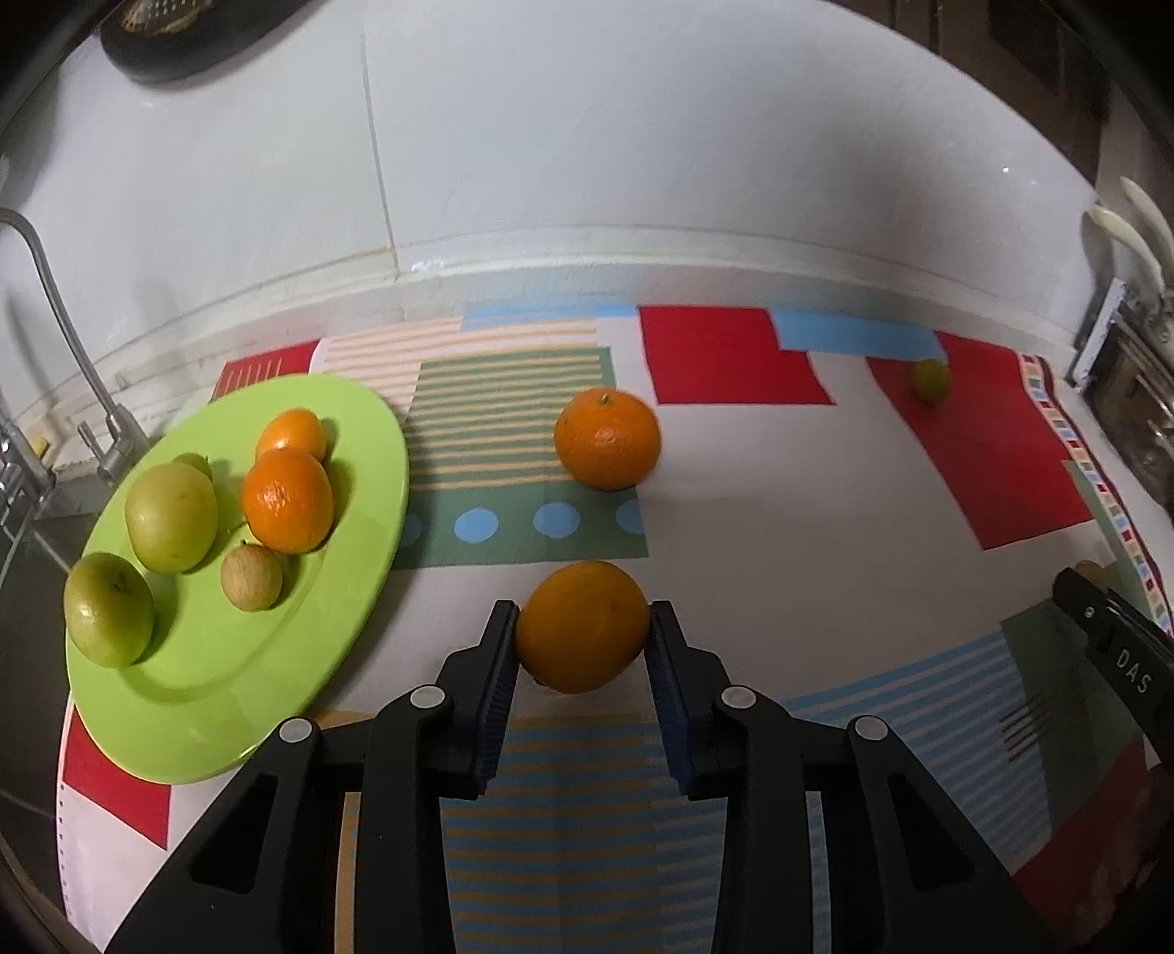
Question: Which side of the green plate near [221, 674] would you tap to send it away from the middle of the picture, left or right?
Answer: Right.

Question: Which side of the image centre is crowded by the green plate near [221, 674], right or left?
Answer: Left.

